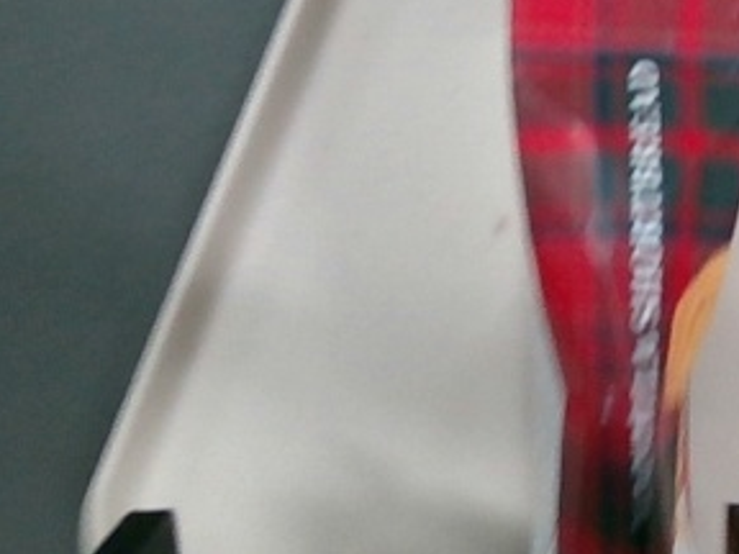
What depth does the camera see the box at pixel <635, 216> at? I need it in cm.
14.5 cm

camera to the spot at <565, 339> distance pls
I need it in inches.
6.0 in

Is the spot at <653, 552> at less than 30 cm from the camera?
yes

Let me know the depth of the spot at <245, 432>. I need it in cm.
27.4 cm

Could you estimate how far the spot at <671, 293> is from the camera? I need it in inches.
5.8 in

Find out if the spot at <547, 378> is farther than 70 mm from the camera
yes

